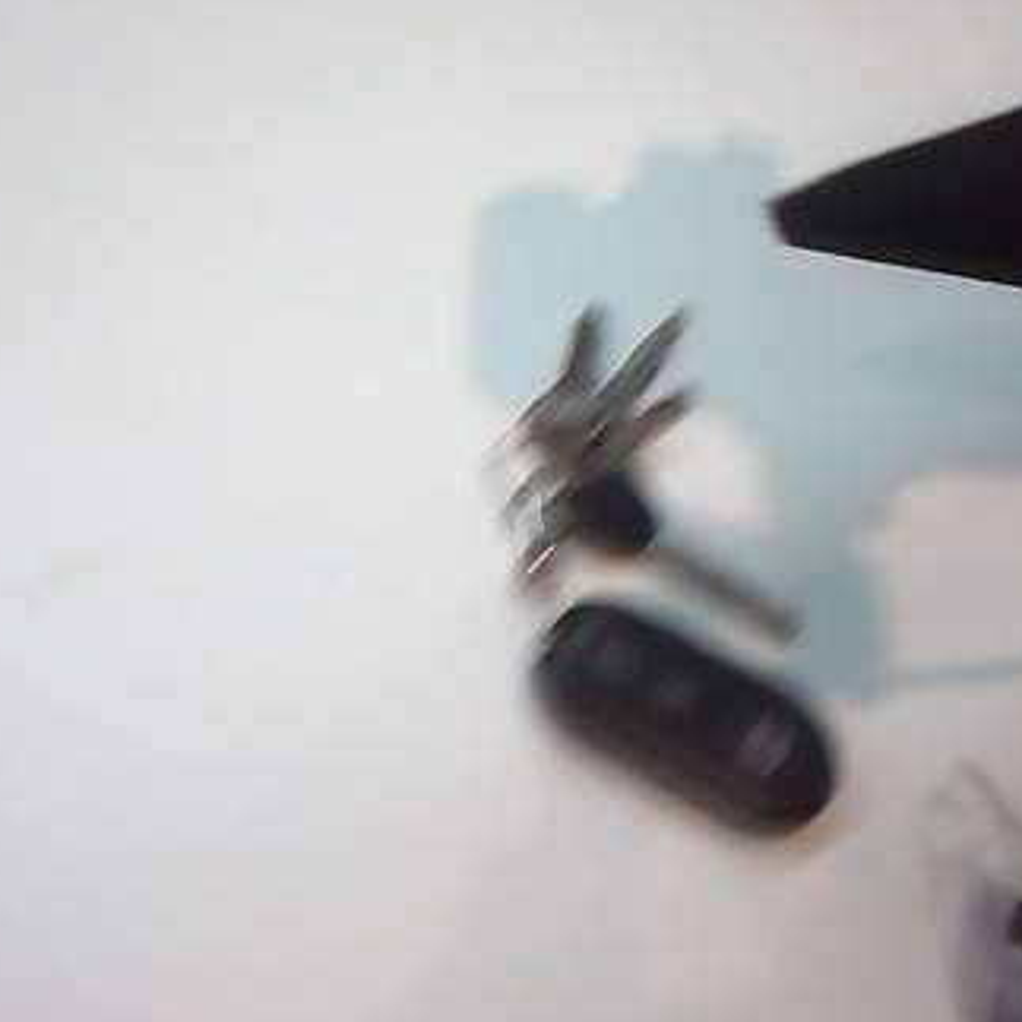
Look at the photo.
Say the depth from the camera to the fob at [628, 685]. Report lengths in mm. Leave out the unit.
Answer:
306
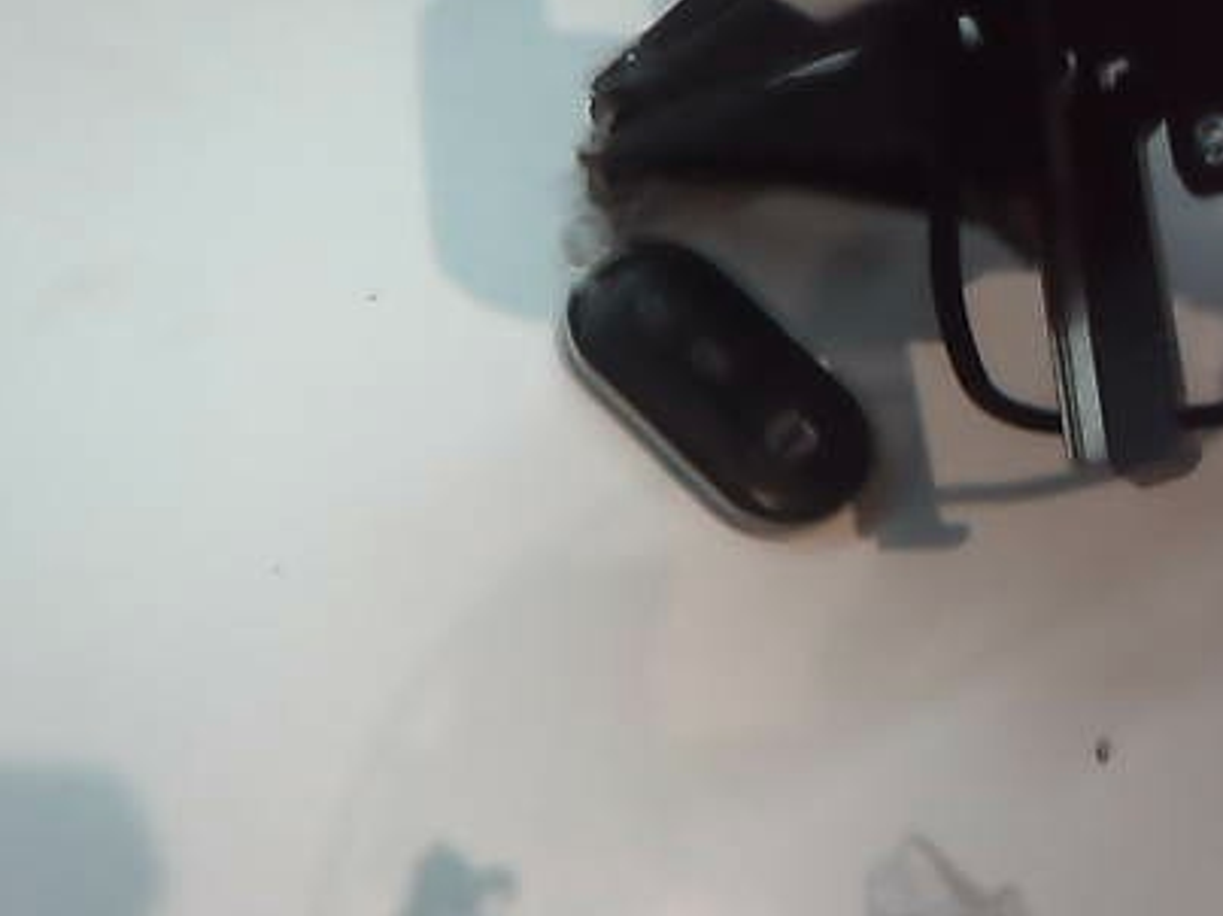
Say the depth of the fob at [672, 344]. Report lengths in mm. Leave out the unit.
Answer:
265
